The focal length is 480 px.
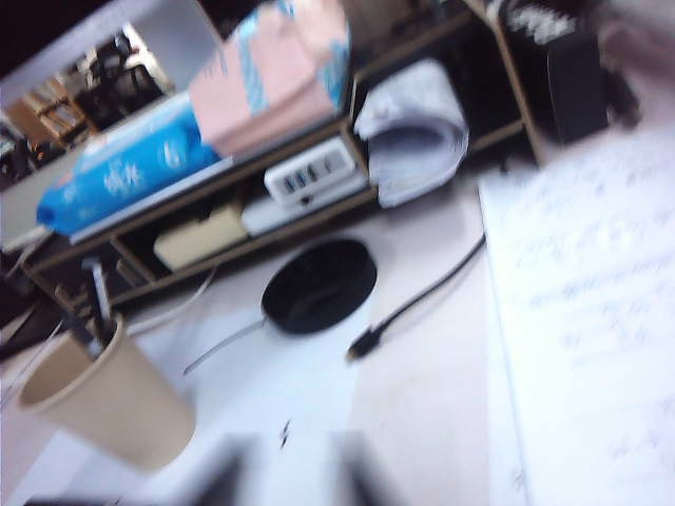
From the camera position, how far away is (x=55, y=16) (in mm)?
403

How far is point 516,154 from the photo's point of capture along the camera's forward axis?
41.7 centimetres

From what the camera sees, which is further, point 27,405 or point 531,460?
point 27,405

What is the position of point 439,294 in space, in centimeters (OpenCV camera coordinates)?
(6.5, 2.9, 32.6)

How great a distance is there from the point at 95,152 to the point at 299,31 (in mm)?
240

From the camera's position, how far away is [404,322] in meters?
0.322

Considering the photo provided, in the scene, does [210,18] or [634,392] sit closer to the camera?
[634,392]

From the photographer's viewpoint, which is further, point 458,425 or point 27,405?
point 27,405

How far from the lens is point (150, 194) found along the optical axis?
1.405 feet

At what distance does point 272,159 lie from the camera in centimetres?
39.1

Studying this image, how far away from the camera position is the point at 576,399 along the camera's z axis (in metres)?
0.223

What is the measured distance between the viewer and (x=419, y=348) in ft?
0.974

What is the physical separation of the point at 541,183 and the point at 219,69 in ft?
0.875

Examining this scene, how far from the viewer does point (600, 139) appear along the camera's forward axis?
0.375 metres

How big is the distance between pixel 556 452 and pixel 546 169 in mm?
238

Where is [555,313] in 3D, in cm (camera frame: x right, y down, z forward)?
(11.7, 3.4, 26.6)

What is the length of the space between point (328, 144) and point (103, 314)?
0.203 meters

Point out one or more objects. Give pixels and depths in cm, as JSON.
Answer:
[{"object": "black round disc", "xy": [319, 285], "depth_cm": 40.6}, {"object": "beige paper cup", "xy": [105, 402], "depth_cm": 28.9}]
